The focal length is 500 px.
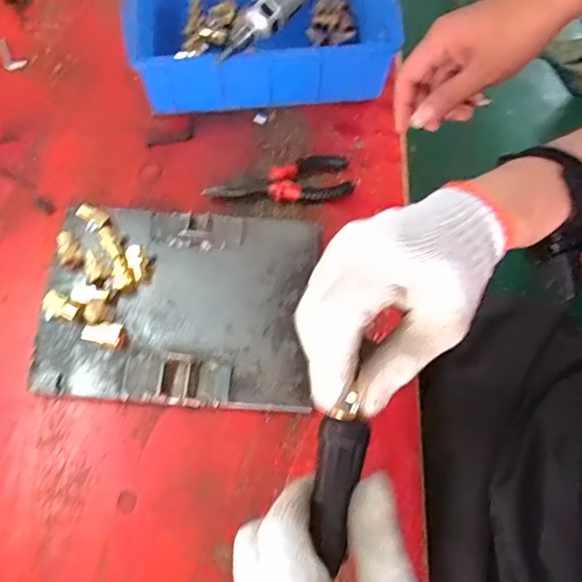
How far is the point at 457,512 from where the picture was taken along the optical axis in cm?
45.6

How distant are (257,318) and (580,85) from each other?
1661 mm

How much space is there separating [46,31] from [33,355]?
1.401ft

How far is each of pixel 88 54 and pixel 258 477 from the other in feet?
1.738

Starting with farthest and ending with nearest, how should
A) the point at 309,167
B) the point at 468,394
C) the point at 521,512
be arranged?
the point at 309,167, the point at 468,394, the point at 521,512

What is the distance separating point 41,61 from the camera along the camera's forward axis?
60.7 centimetres

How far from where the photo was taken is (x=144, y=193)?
54.5 cm

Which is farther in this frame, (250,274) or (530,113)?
(530,113)

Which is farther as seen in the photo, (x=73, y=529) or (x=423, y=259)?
(x=73, y=529)

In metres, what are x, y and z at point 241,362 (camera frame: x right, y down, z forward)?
(-0.045, 0.065, 0.458)

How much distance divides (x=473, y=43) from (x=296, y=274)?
0.818ft

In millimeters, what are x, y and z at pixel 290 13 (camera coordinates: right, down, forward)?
(-1, -300, 540)

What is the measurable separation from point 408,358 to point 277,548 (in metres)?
0.114

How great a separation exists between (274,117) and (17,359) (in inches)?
14.81

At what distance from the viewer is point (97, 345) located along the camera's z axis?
0.453 meters

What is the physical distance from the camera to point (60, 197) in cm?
53.5

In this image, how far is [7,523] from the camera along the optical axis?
411 mm

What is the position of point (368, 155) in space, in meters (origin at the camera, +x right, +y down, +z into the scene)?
(0.089, -0.157, 0.578)

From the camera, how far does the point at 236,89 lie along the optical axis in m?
0.561

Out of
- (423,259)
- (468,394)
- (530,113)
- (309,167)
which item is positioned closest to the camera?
(423,259)

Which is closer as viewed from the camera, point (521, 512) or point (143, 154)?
point (521, 512)

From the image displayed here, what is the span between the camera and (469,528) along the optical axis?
17.72 inches

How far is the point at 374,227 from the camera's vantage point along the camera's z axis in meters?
0.277
